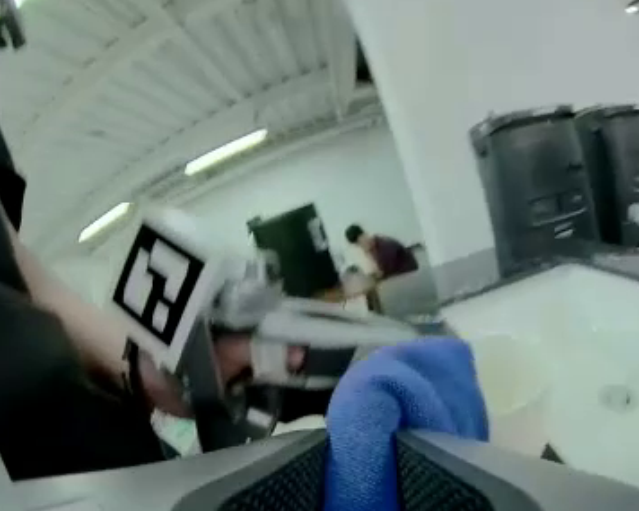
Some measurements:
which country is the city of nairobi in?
nairobi is in kenya.
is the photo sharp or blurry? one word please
blurry
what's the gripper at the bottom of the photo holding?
a blue cloth
Is the surface at (185, 147) in front of the cloth at (374, 472), as seen from the camera? Reply YES or NO.
NO
Which is the more distant of the surface at (498, 110) and the surface at (270, 147)?
the surface at (270, 147)
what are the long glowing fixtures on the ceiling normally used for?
they're used to light up the room.
